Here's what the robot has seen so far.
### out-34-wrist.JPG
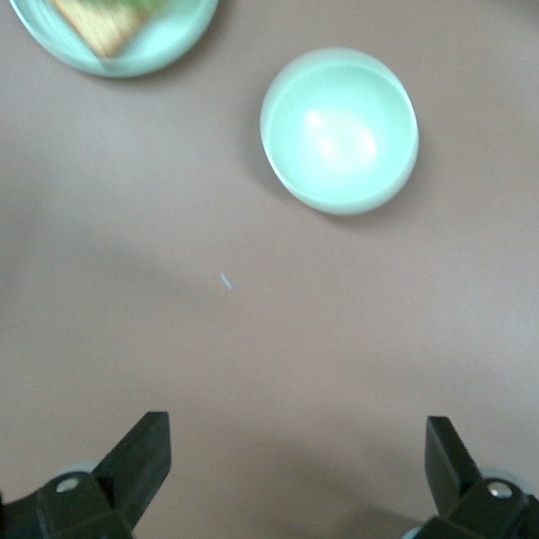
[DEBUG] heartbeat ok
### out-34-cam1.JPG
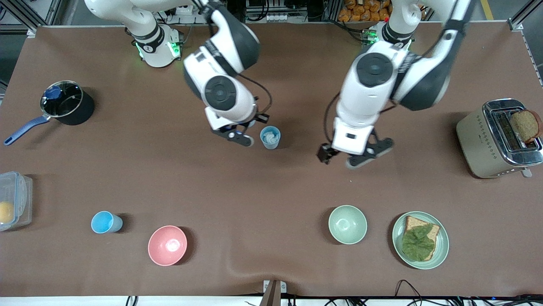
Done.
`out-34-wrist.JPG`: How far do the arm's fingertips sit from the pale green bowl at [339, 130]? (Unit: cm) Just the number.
33.0

